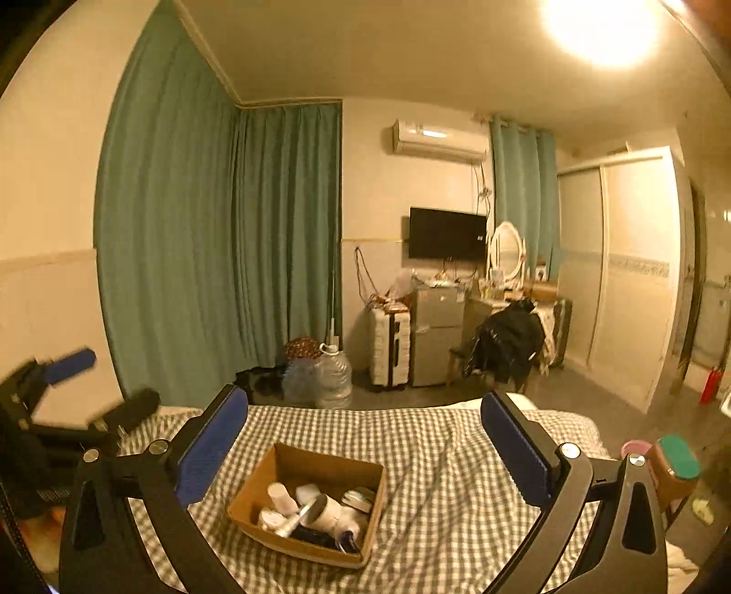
From the camera's point of view, which is nearer: the spot at pixel (378, 105) or the spot at pixel (135, 331)? -> the spot at pixel (135, 331)
Taking the spot at pixel (489, 448) as the reference, how far behind it is the spot at pixel (335, 162) in depth? Use cm. -> 168 centimeters
Of the spot at pixel (175, 258) and the spot at pixel (399, 230), which one is farther from the camera? -> the spot at pixel (399, 230)
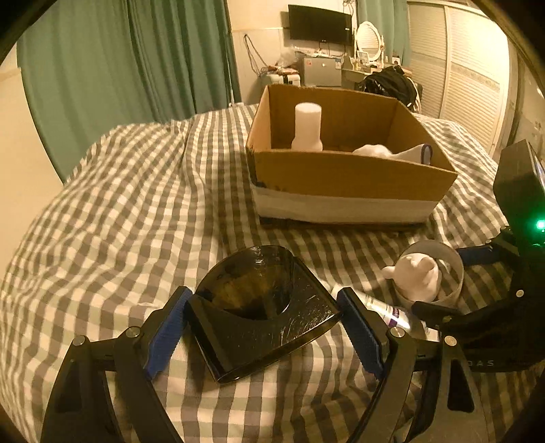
From the camera's point of view, which is nearer: the spot at pixel (193, 274) or the spot at pixel (369, 363)? -> the spot at pixel (369, 363)
Taking the spot at pixel (264, 268) as the reference, how far behind it is the spot at pixel (273, 212) in depth? Use cm. -> 12 centimeters
Of the spot at pixel (259, 299) and the spot at pixel (234, 97), which one is farther from the camera? -> the spot at pixel (234, 97)
